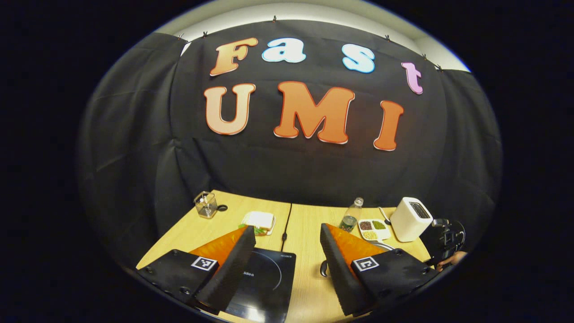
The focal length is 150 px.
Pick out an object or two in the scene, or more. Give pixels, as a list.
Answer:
- cooktop [269,282]

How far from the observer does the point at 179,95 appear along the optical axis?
619mm

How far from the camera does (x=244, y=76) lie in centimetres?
56.3

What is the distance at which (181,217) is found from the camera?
29.48 inches

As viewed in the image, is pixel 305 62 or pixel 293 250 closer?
pixel 293 250

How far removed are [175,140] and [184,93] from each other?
0.346 metres

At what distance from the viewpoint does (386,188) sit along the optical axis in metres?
0.685

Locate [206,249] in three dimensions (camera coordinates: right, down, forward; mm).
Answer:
(-64, 78, 81)

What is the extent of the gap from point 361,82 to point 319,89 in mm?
217

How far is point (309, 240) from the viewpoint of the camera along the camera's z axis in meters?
0.486

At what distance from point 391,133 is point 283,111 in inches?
21.81

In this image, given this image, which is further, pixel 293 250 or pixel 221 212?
pixel 221 212

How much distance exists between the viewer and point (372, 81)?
488mm

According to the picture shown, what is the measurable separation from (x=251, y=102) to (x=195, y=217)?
2.203ft

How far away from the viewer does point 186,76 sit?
57.2 centimetres

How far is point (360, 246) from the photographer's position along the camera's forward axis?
86mm

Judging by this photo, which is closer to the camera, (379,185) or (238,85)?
(238,85)

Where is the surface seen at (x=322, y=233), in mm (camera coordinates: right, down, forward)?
(38, 86, 133)
